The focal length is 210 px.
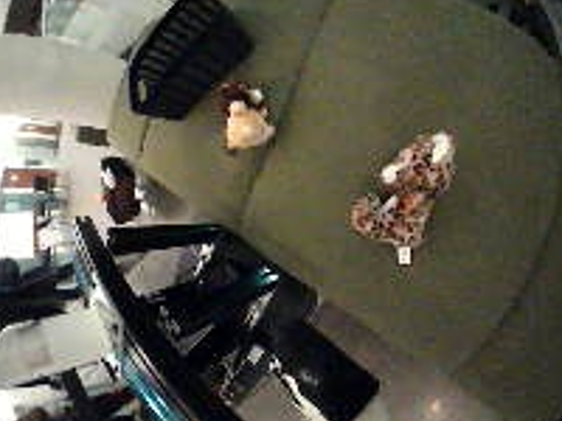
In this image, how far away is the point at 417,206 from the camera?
214 millimetres

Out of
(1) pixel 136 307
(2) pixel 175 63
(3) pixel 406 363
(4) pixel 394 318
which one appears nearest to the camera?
(1) pixel 136 307

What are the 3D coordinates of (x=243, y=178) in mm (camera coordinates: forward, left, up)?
(480, 86, 76)

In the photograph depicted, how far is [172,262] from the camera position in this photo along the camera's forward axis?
4.356ft

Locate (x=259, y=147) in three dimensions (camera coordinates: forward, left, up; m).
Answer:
(0.462, 0.045, 0.142)

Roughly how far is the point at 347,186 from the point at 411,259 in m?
0.168

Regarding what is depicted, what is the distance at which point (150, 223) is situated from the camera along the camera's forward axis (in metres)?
1.460

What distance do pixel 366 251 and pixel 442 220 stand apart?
0.139 m

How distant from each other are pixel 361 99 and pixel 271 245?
34.4cm

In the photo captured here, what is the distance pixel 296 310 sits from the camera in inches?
21.37

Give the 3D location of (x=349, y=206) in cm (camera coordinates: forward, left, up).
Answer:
(37.4, -12.3, 0.9)

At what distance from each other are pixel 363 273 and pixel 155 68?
2.960 ft

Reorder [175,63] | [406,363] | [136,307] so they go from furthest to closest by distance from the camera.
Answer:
1. [406,363]
2. [175,63]
3. [136,307]

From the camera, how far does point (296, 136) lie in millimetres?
424

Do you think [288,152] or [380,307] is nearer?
[380,307]

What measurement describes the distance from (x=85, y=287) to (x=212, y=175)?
42.6cm

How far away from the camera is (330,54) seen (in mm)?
389

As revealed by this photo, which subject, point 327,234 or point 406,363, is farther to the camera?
point 406,363

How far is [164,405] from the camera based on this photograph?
0.203m

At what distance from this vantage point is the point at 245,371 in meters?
0.602

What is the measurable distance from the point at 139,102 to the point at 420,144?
69.8 cm

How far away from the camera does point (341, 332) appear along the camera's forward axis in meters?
0.843

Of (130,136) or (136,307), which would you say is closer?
(136,307)
